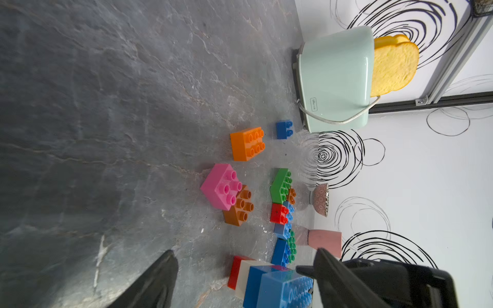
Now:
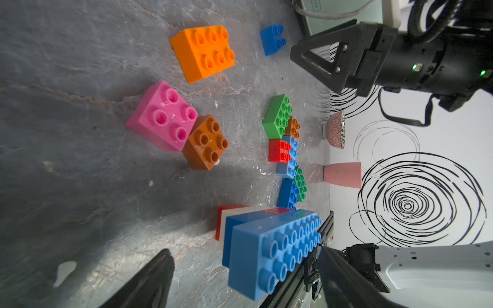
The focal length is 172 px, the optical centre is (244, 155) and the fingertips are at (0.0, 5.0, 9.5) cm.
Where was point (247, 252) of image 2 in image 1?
[272, 296]
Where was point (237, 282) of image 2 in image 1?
out of view
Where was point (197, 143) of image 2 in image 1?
[237, 206]
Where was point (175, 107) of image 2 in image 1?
[233, 182]
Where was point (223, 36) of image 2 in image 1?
[261, 134]
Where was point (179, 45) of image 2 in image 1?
[236, 139]
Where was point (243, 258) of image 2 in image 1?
[267, 301]
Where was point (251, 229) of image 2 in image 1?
[276, 278]
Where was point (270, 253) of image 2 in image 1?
[288, 299]
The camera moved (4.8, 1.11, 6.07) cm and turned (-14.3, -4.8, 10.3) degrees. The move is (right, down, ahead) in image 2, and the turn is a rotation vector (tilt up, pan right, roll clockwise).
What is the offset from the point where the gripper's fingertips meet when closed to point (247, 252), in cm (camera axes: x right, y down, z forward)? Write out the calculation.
Same point in image 1: (272, 296)
Lens distortion: small
With the camera's turn undone = (272, 296) rotated by (14.3, 4.8, -10.3) degrees = (300, 230)
Parallax in x = 300 − 247 = 53 px
Pixels from centre = 300 − 244 = 56 px
Depth = (focal length × move right − pixels from centre × move ahead) ÷ parallax = (172 × 4.8 − 56 × 6.07) ÷ 53 = (825.6 − 339.92) ÷ 53 = 485.68 ÷ 53 = 9.2 cm
Right of the camera ≈ 0.2 cm
Down from the camera ≈ 4.8 cm
Offset = (right, down, depth) − fingertips = (0.2, 4.8, 9.2) − (0.0, 5.0, 9.5) = (0.2, -0.2, -0.3) cm
Between the fingers? yes
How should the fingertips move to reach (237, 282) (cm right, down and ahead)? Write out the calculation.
Same point in image 1: out of view, so can't triangulate
Depth ≈ 9.4 cm
Right of the camera ≈ -0.4 cm
Down from the camera ≈ 6.5 cm
Offset = (right, down, depth) − fingertips = (-0.4, 6.5, 9.4) − (0.0, 5.0, 9.5) = (-0.4, 1.5, -0.1) cm
Between the fingers? maybe
